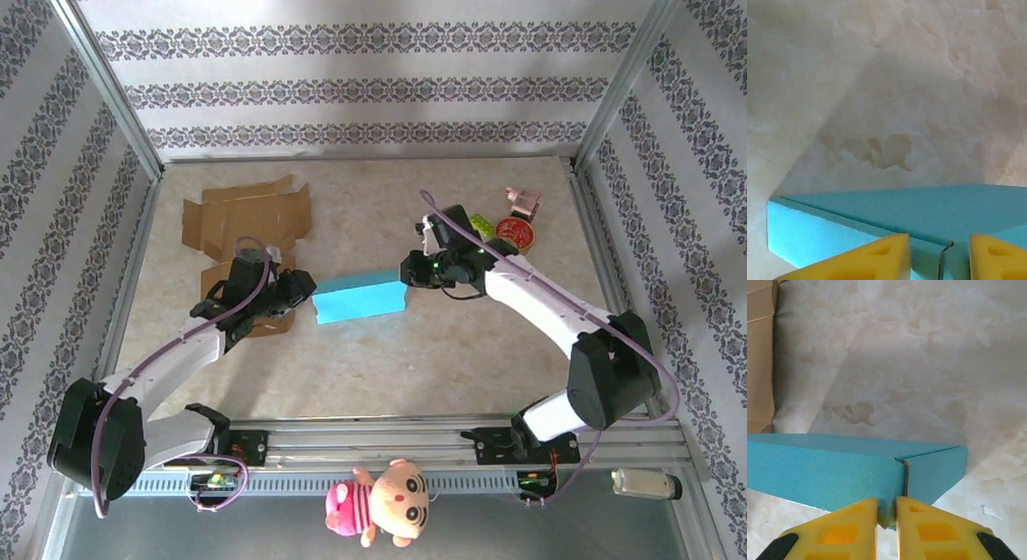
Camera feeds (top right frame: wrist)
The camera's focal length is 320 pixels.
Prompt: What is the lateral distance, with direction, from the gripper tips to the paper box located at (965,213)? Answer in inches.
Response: 0.5 in to the right

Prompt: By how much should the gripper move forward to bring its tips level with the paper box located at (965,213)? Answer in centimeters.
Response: about 4.0 cm

